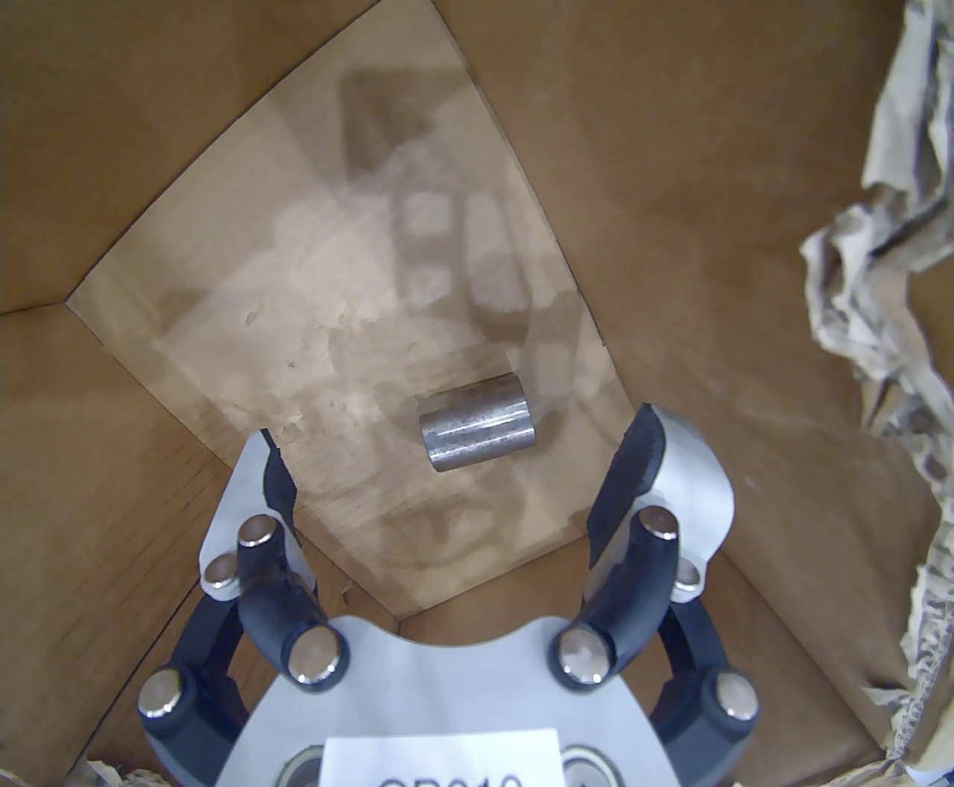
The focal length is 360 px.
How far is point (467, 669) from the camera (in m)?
0.065
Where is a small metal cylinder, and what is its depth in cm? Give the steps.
Location: (478, 422)
Endpoints: (421, 438), (529, 408)
Size in the image = sqrt((529 - 421)^2 + (438 - 408)^2) = 112 px
Physical size: about 5.7 cm
Distance = focal length * physical size / size in the image = 360 * 5.7 / 112 = 18.3 cm
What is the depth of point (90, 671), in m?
0.123
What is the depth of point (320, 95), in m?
0.150
